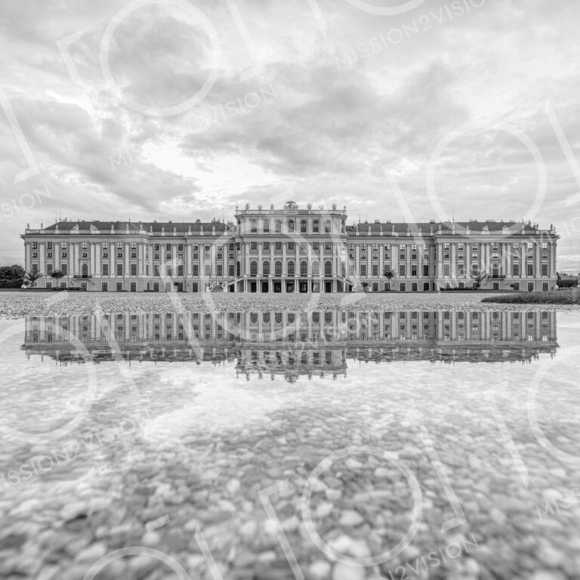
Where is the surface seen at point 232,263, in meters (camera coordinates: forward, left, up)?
(77.25, 11.64, 5.25)

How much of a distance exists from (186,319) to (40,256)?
78.0 meters

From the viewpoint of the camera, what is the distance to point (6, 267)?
7894 centimetres

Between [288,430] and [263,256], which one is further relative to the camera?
[263,256]

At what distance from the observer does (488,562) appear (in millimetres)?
1893

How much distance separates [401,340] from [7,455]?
736 cm

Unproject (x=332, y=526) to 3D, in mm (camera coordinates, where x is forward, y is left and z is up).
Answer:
(2164, -241, -1336)

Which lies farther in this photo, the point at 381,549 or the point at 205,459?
the point at 205,459

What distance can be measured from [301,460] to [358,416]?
41.4 inches

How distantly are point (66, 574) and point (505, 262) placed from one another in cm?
8713

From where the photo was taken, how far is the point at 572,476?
2.65 m

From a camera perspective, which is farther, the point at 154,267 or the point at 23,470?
the point at 154,267

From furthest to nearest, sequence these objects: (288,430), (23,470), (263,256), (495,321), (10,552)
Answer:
(263,256) → (495,321) → (288,430) → (23,470) → (10,552)

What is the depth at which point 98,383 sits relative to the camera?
16.4 ft

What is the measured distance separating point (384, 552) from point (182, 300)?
27.4 metres

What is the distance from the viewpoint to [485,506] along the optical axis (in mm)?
2326

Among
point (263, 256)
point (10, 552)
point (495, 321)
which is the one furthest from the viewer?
point (263, 256)

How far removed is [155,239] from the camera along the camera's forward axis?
254 feet

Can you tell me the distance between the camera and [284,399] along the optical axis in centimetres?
429

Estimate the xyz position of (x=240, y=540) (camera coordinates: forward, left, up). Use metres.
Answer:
(2.04, 0.26, -1.33)

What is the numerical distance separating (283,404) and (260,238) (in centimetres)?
6941

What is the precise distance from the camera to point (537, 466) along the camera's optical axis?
9.16ft

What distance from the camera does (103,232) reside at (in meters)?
75.5
